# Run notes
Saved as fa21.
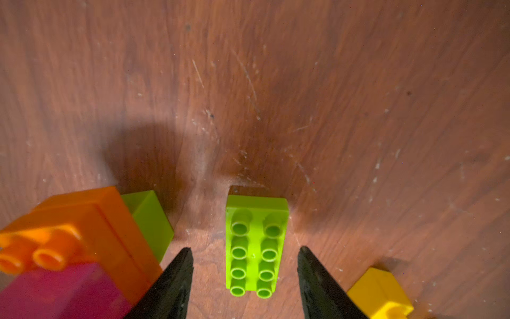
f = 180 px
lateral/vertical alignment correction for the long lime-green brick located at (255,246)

0.4 cm to the right, then 0.5 cm up

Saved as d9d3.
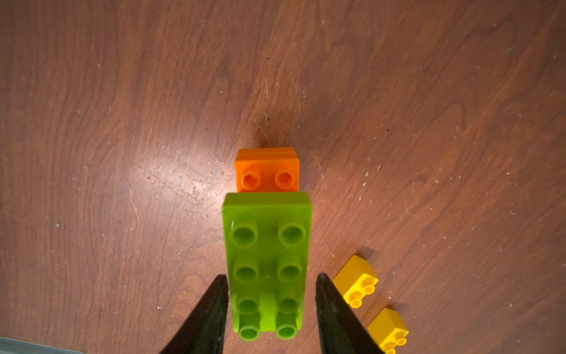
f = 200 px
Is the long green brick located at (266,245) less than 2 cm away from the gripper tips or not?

no

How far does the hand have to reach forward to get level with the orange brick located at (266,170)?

2.9 cm

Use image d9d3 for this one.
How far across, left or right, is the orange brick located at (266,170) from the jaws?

0.4 cm to the left

